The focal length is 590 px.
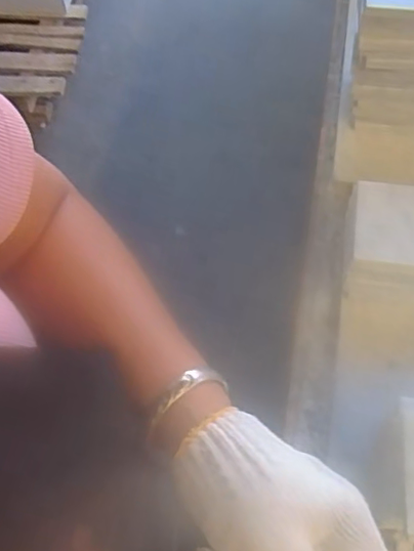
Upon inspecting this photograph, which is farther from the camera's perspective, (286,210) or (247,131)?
(247,131)

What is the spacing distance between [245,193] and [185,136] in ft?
0.806

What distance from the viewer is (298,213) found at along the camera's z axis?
4.611 feet

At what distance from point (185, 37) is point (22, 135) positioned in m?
1.559

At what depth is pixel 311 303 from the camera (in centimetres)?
51.7

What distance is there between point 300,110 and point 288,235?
1.291 ft

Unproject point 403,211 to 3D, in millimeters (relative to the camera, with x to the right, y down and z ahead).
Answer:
(160, -52, 469)

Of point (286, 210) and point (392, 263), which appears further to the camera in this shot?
point (286, 210)

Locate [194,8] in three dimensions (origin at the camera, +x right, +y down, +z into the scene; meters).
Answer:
(-0.035, -0.805, 1.791)

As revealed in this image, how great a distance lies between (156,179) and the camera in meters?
1.513

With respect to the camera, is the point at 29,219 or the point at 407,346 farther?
the point at 407,346

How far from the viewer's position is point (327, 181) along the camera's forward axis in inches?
22.47

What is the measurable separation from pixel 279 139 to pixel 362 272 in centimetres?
113.2

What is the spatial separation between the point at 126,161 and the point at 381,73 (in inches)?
42.64

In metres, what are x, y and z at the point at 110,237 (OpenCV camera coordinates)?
(-0.061, -0.025, 0.383)

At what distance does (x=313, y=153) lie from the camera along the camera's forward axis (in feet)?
4.863

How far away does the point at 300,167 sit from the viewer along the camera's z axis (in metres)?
1.478

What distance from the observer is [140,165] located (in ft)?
5.022

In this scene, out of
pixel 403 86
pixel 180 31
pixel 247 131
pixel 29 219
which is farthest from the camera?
pixel 180 31

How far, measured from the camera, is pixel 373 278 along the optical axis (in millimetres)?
471

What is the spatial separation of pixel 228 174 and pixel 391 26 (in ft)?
3.457

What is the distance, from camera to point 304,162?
1.483m

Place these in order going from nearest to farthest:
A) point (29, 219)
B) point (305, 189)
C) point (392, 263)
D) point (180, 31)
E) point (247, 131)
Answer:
point (29, 219), point (392, 263), point (305, 189), point (247, 131), point (180, 31)
